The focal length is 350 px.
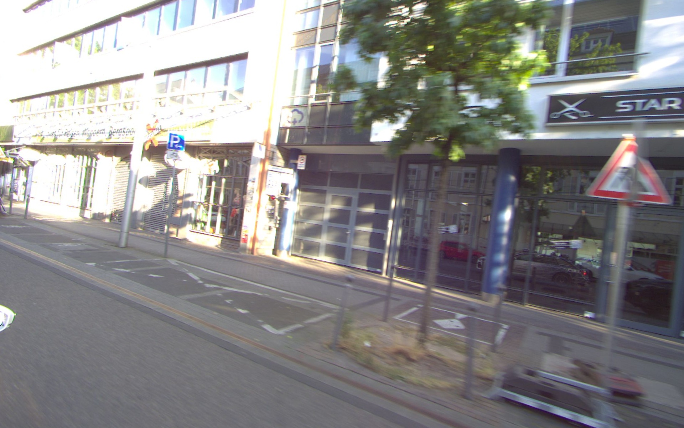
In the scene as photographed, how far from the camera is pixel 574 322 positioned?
729 centimetres

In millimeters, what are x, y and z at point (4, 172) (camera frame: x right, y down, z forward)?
(-24136, -3514, 25017)

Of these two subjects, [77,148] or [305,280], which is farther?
[77,148]

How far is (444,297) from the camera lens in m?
8.37

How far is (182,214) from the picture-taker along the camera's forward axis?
46.5 ft

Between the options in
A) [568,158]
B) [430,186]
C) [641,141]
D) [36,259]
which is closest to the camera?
[641,141]

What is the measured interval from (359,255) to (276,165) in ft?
13.3

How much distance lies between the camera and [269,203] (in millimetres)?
11868

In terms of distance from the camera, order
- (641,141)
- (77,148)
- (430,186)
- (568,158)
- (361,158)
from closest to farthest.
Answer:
(641,141)
(568,158)
(430,186)
(361,158)
(77,148)

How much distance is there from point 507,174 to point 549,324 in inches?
131

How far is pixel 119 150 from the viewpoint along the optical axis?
17.1 meters

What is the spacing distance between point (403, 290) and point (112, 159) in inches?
641

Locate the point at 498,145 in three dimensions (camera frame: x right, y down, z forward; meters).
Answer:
(1.73, -0.84, 3.93)

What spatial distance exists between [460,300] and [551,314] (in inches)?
80.6

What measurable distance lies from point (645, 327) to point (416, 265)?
507cm

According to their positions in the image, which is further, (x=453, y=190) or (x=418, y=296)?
(x=453, y=190)

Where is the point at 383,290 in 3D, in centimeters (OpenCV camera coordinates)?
(96, 155, 857)

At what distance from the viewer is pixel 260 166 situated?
1160cm

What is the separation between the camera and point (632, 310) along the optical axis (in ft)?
24.8

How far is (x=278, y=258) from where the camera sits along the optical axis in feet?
38.6

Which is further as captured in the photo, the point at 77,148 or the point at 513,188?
the point at 77,148

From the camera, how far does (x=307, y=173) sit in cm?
1311

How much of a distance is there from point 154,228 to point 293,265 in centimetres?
1086
